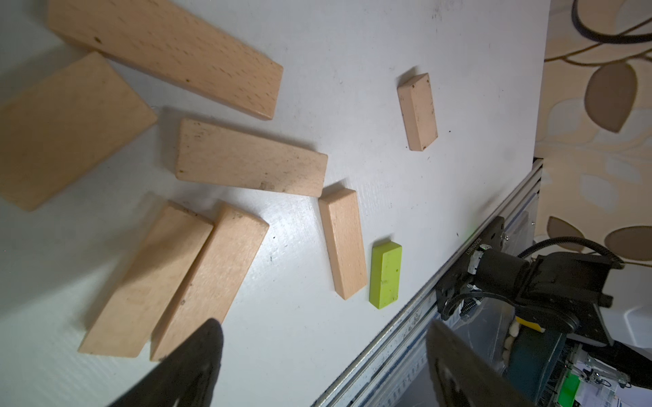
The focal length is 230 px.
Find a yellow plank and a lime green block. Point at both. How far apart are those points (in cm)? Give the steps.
Yellow plank: at (71, 120), depth ≈ 8.9 cm
Lime green block: at (385, 255), depth ≈ 22.0 cm
Gap across the image ≈ 17.7 cm
Depth gap = 22.0 - 8.9 = 13.1 cm
Total distance = √(gap across the image² + depth gap²) = √(17.7² + 13.1²) = 22.0 cm
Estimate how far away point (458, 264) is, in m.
0.33
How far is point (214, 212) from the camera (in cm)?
13.8
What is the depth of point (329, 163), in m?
0.18
